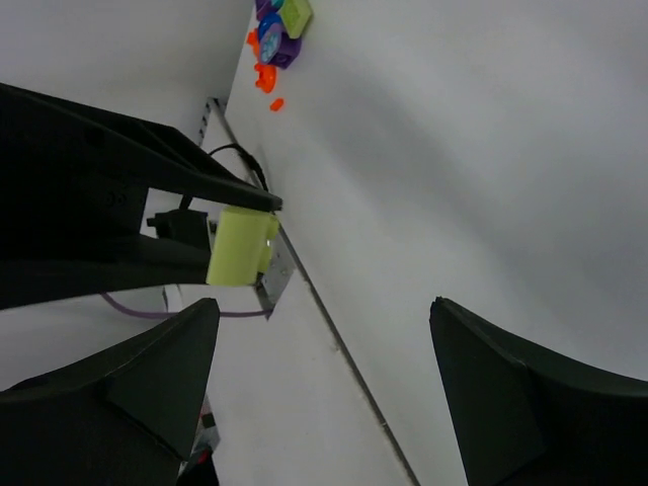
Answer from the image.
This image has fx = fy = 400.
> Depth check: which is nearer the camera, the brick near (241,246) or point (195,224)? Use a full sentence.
Of point (195,224) and the brick near (241,246), the one nearer the lens is the brick near (241,246).
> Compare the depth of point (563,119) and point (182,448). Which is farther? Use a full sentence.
From the camera's viewpoint, the farther of point (563,119) and point (182,448) is point (563,119).
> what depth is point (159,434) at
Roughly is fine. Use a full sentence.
Point (159,434) lies at roughly 0.09 metres from the camera.
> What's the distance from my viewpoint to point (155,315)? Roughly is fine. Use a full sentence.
Seen from the camera, point (155,315) lies at a depth of 1.27 metres.
